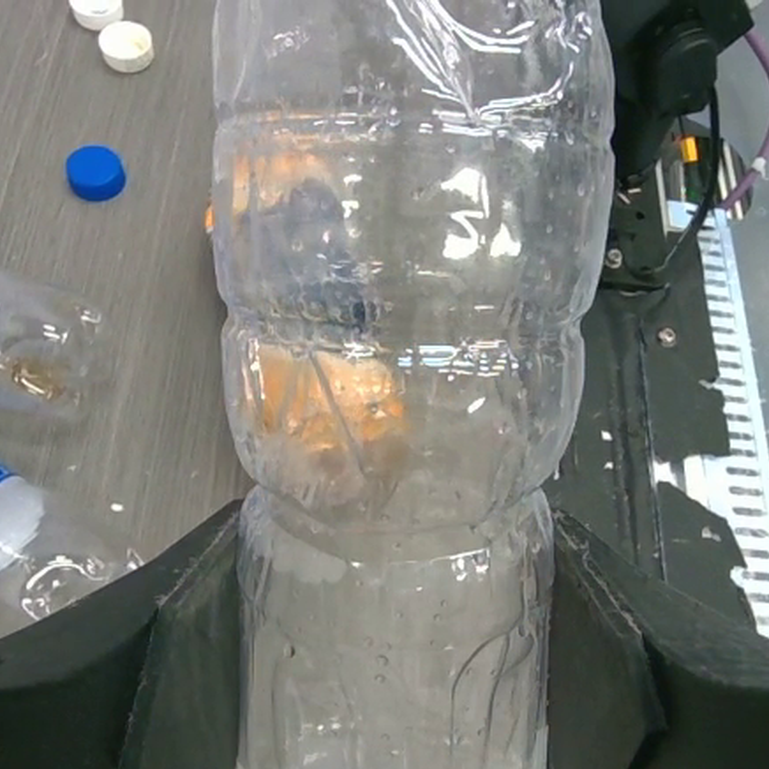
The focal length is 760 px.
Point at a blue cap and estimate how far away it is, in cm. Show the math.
Pixel: (96, 171)
Endpoints: (67, 172), (124, 172)
Apparent size = 124 - 67 = 57 px
Actual size ≈ 3.0 cm
Depth = focal length · actual size / apparent size = 760 · 3.0 / 57 = 40.0 cm
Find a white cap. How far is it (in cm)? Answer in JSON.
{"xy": [122, 36], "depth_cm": 45.9}
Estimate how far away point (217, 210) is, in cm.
11.0
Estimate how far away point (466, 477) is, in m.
0.107
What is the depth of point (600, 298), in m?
0.434
